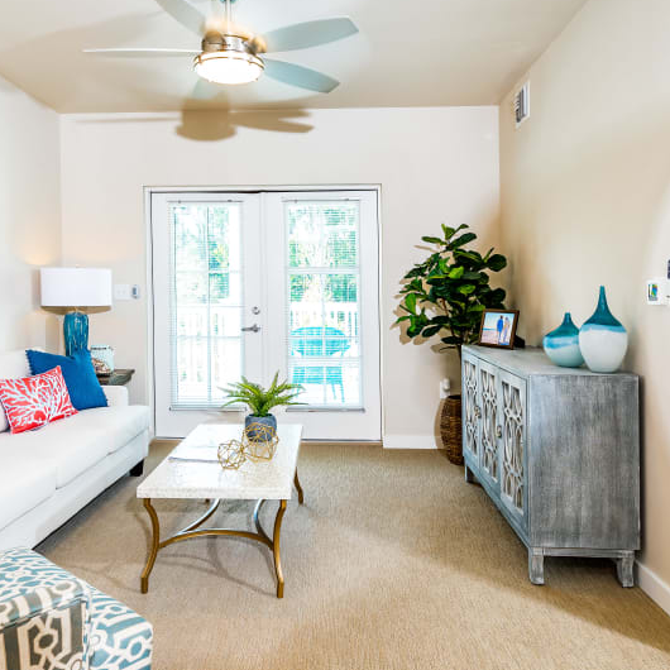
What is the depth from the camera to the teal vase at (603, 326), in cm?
249.4
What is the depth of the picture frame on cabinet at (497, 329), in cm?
384.3
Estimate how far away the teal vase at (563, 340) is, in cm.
270.9
